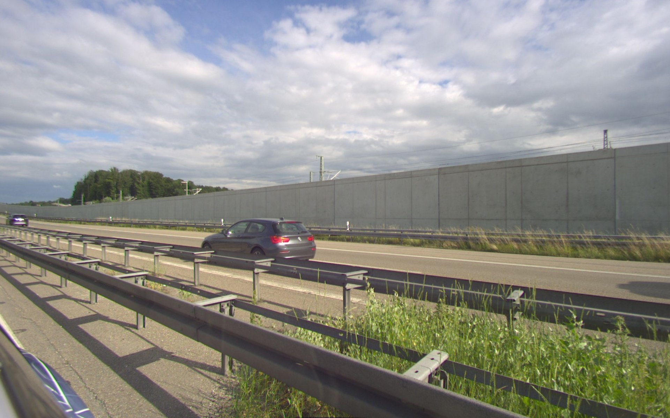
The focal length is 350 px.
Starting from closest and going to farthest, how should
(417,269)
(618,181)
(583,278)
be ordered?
(583,278) → (417,269) → (618,181)

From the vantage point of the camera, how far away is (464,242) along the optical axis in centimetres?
1844

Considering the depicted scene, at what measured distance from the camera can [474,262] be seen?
1207 centimetres

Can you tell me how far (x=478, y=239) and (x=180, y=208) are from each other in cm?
4340

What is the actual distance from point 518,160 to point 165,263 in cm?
2082

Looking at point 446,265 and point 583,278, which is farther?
point 446,265

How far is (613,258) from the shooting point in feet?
45.5

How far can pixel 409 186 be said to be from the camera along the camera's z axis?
2694 centimetres

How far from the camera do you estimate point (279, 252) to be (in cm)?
884

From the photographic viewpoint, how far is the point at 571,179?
20131mm

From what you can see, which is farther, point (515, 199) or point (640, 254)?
point (515, 199)

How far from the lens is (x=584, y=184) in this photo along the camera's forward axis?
1973 centimetres

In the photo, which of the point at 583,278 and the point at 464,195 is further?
the point at 464,195

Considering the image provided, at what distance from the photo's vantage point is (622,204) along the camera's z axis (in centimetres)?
1864

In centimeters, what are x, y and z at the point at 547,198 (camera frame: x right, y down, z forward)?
(1306, -54, 2090)

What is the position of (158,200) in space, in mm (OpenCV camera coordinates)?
(-26594, -1154, 54109)

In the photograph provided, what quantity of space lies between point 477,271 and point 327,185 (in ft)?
76.8

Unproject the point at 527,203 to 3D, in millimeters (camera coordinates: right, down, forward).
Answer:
(12254, -233, 21616)

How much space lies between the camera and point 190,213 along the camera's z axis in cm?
4832

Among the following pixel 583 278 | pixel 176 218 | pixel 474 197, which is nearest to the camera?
pixel 583 278

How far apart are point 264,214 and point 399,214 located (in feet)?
55.7

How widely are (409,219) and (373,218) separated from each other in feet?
11.0

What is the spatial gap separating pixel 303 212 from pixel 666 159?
26.1 metres
